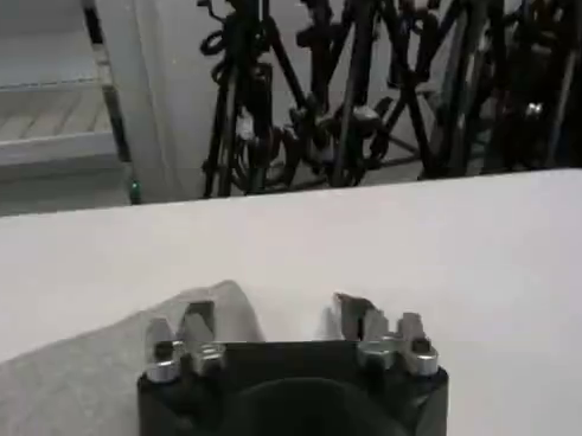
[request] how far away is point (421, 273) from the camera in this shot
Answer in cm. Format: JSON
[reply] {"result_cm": 26}
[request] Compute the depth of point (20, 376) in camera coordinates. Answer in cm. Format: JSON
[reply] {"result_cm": 19}
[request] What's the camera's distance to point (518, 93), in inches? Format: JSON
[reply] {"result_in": 36}
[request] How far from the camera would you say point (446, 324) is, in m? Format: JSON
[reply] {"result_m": 0.23}
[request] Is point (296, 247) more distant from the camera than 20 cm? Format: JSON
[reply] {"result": true}
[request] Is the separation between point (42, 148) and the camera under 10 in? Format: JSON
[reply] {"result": false}
